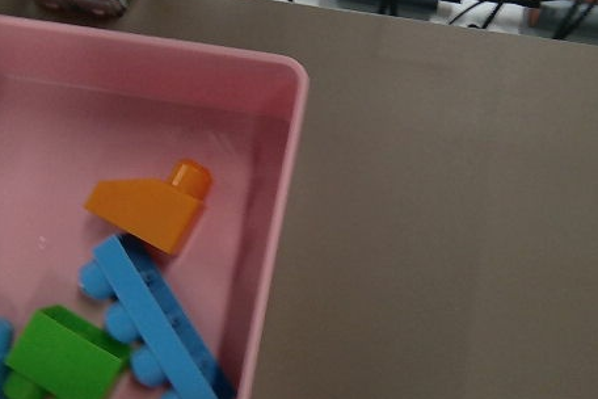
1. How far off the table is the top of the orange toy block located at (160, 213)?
1.2 inches.
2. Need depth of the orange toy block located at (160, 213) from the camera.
14.9 inches.
